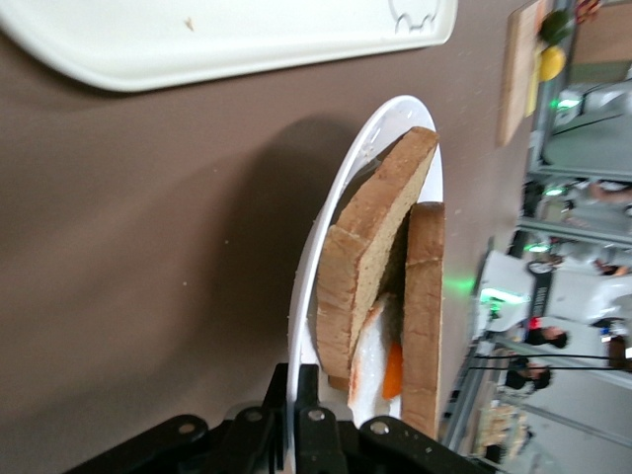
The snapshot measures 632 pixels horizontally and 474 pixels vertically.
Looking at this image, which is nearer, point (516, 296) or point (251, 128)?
point (251, 128)

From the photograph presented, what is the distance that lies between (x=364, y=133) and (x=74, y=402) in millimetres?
142

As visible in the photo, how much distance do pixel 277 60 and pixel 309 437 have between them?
0.16 metres

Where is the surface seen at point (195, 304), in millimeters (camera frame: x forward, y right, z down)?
(169, -55, 28)

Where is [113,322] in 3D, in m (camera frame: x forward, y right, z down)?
(0.139, -0.076, 0.030)

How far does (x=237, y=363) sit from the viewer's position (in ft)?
0.65

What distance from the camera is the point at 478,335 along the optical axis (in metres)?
0.86

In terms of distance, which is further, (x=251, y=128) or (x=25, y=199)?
(x=251, y=128)

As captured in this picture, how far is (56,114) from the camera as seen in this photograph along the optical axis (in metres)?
0.11

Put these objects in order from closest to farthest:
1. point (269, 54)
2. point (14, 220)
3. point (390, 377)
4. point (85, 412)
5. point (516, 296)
1. point (14, 220)
2. point (85, 412)
3. point (269, 54)
4. point (390, 377)
5. point (516, 296)

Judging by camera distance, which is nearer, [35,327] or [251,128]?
[35,327]

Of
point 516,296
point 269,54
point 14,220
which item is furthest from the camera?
point 516,296

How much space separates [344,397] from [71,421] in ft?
0.36

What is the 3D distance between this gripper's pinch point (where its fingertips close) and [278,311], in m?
0.06

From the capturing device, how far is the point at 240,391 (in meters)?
0.21

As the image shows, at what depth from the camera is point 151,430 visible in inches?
4.32

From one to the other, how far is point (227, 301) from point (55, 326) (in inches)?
2.95

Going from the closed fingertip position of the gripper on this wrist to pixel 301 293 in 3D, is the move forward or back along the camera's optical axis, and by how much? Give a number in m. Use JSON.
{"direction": "back", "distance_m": 0.034}

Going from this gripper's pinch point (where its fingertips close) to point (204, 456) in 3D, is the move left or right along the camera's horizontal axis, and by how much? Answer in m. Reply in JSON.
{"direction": "left", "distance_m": 0.022}

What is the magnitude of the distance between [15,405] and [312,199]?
165 mm

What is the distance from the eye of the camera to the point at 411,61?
327mm

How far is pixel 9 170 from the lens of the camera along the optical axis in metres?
0.11

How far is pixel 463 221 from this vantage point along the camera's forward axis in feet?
2.05

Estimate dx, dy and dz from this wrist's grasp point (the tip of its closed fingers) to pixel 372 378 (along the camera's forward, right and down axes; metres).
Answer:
(0.031, 0.038, 0.008)

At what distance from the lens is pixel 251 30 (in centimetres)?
16.9

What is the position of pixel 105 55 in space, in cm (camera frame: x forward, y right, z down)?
(11.9, -6.7, -5.8)

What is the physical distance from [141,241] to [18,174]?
45 millimetres
